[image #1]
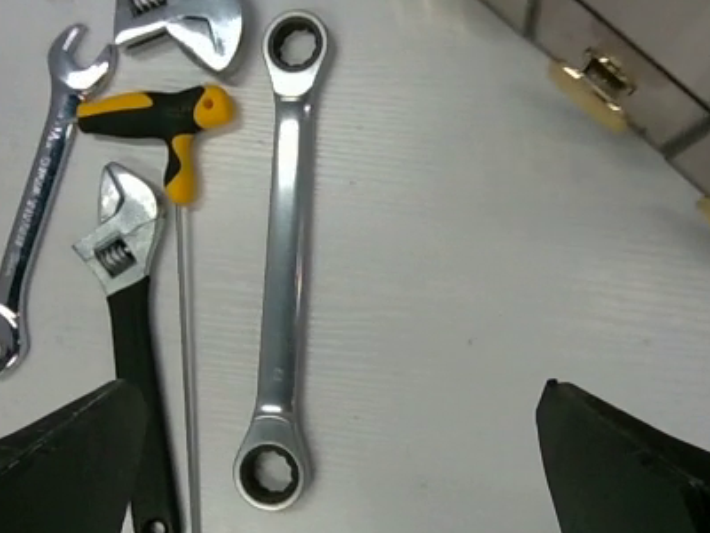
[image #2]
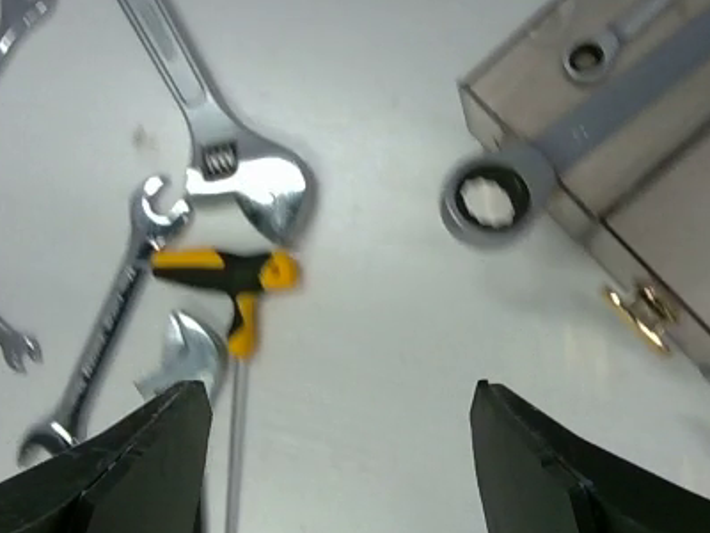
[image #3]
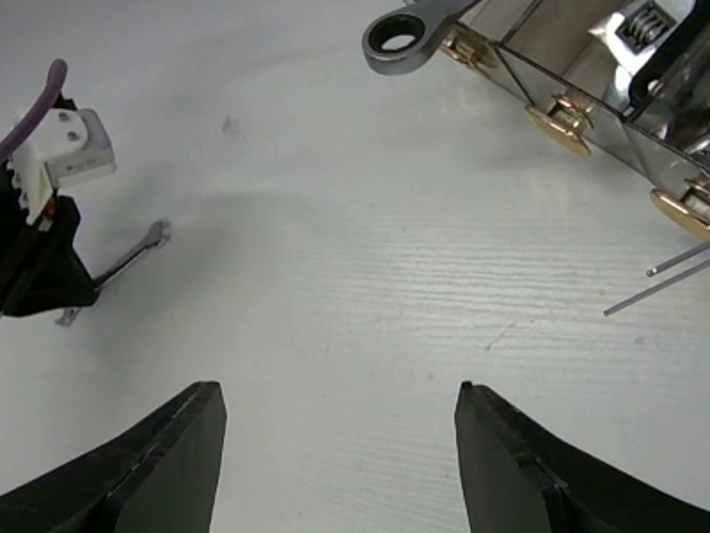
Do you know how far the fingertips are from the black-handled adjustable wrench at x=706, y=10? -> Approx. 286 mm
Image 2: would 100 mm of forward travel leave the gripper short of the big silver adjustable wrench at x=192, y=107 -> Yes
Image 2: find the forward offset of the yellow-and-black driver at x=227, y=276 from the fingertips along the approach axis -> Approx. 160 mm
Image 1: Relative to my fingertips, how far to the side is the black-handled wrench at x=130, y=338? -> Left by 101 mm
